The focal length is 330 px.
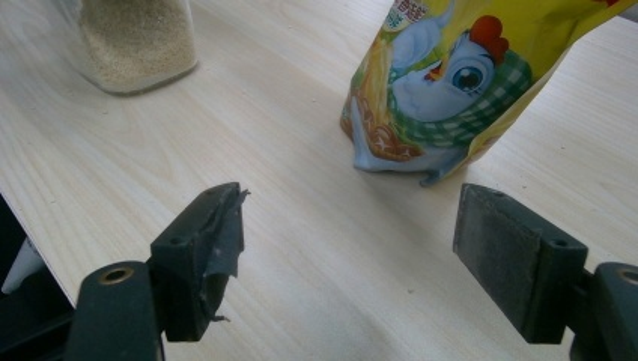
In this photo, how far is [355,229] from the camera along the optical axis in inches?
6.58

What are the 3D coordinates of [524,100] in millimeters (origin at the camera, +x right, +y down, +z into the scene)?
(76, -30, 120)

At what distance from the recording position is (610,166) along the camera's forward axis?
223 millimetres

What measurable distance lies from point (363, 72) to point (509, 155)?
0.118m

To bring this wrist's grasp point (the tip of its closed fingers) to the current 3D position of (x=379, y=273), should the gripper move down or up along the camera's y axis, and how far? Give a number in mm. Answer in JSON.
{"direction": "down", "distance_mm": 37}

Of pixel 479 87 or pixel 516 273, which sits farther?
pixel 479 87

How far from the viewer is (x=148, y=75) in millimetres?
210

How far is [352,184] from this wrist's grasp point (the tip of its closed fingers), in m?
0.074

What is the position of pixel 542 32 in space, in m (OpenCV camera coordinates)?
(0.068, -0.045, 0.098)

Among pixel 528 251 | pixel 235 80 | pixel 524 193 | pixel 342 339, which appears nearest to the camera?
pixel 528 251

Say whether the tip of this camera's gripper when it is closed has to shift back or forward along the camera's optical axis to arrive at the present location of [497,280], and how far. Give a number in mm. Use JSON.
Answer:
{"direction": "back", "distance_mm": 32}

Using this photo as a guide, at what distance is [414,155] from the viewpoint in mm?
159

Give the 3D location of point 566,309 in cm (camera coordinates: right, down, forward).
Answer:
(5.2, 2.7, 6.8)

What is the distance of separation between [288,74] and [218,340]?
0.186m

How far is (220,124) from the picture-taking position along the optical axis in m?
0.204

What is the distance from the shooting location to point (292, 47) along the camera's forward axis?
0.272 meters

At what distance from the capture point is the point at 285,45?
271 mm

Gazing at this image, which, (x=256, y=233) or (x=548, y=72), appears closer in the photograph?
(x=548, y=72)

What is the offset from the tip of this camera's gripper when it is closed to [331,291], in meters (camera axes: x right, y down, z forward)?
(-0.003, 0.043, 0.033)

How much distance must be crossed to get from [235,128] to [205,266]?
0.144m

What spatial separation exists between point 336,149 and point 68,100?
170mm

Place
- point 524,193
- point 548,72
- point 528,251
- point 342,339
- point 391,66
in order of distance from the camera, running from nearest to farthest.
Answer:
point 528,251
point 548,72
point 342,339
point 391,66
point 524,193

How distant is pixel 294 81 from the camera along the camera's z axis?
0.240m

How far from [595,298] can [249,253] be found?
0.411 feet

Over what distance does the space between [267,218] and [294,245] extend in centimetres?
2.0

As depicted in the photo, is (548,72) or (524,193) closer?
(548,72)

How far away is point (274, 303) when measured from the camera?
14.0cm
